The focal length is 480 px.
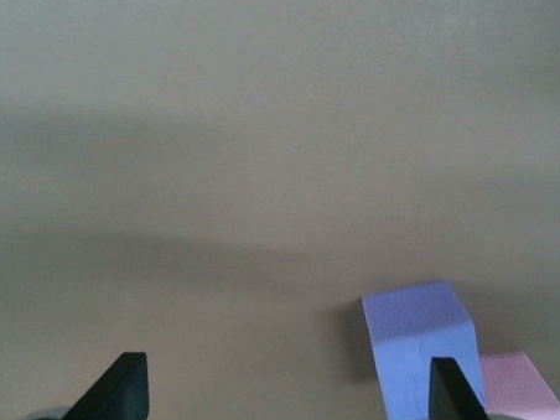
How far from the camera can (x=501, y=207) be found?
300 mm

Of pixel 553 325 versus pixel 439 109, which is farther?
pixel 553 325

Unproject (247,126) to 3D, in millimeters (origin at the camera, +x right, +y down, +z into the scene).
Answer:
(-19, -51, 294)

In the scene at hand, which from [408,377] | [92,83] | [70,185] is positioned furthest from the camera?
[70,185]

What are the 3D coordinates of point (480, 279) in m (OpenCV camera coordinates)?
(0.136, 0.047, 0.316)

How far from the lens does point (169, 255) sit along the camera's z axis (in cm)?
32.2

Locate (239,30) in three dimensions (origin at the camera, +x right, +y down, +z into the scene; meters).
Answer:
(-0.023, -0.104, 0.277)

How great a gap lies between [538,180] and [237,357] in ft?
0.773

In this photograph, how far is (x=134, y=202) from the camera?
0.312 meters

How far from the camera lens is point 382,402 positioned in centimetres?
34.9

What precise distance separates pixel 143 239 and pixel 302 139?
0.403ft

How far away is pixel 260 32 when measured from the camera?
27.7 cm

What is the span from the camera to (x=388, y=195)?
0.991 feet

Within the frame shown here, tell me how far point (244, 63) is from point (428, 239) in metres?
0.161

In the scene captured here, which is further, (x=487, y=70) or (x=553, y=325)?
(x=553, y=325)

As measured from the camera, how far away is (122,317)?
33.9 cm

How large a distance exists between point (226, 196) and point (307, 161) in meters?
0.056

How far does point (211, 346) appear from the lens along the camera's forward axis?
34.2cm

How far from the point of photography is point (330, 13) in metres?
0.271

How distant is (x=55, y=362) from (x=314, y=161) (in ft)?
0.761

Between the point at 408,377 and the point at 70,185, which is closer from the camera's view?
the point at 408,377

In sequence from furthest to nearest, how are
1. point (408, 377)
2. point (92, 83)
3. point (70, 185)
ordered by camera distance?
1. point (70, 185)
2. point (92, 83)
3. point (408, 377)

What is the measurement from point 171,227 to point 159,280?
40 millimetres
